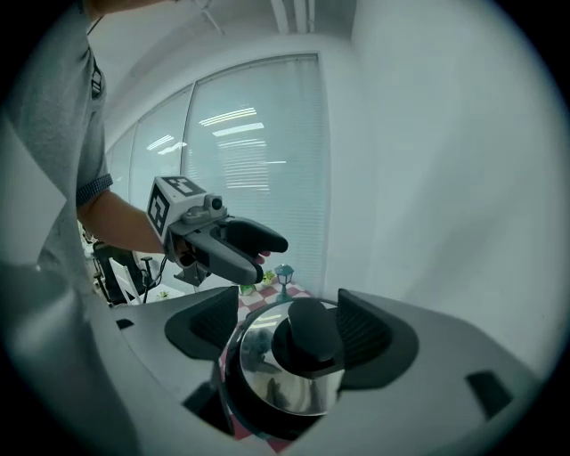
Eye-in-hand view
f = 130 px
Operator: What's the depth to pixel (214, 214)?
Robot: About 0.186 metres from the camera.
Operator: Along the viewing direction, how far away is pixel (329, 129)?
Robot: Approximately 0.662 metres.
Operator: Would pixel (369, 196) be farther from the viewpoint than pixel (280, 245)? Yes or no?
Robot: yes
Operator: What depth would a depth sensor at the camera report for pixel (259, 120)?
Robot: Around 0.738 metres.
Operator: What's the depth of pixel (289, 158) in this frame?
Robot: Its depth is about 0.746 metres.
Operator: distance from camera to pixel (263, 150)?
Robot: I'd say 0.764 metres.
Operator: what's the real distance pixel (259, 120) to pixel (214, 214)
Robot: Looks like 0.864 metres.
